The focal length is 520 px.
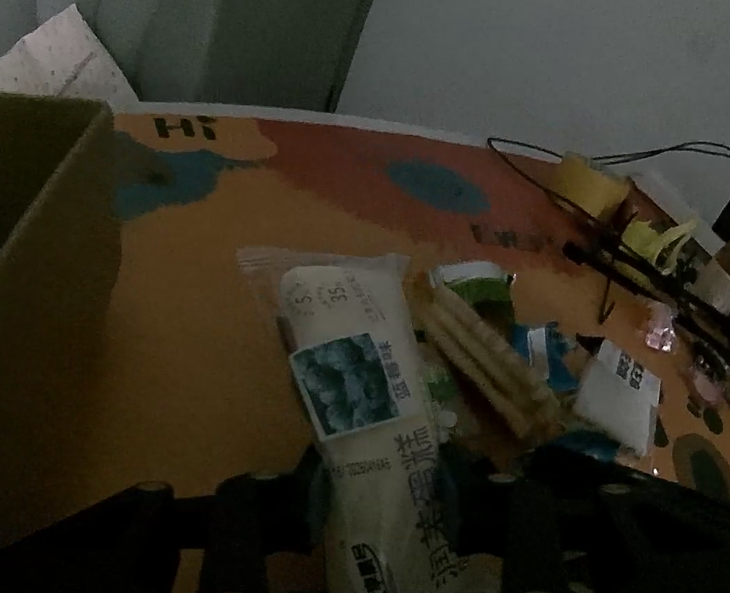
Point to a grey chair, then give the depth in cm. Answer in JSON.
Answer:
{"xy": [104, 3], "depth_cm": 75.8}

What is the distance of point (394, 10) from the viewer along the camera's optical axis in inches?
62.90

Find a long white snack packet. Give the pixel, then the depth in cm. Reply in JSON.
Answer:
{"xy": [352, 381], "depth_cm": 14.4}

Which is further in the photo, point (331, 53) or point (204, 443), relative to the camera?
point (331, 53)

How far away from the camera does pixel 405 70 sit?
1.56 m

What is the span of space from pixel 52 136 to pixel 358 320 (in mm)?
140

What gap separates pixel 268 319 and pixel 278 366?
0.03 m

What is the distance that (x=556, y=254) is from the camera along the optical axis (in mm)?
415

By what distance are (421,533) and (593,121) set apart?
101.8 centimetres

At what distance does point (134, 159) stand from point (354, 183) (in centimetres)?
16.7

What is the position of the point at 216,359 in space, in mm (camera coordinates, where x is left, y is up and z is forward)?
(67, -28, 227)

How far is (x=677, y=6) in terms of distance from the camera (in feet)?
2.38

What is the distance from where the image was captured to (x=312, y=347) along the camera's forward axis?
0.484 feet

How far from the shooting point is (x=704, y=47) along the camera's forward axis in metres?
0.69

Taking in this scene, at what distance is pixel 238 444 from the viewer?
7.77 inches

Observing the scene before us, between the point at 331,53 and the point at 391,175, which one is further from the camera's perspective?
the point at 331,53

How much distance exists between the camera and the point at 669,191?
0.66 m

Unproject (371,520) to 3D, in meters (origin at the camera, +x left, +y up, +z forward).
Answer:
(-0.001, -0.058, 0.127)

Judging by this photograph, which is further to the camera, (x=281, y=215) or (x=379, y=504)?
(x=281, y=215)
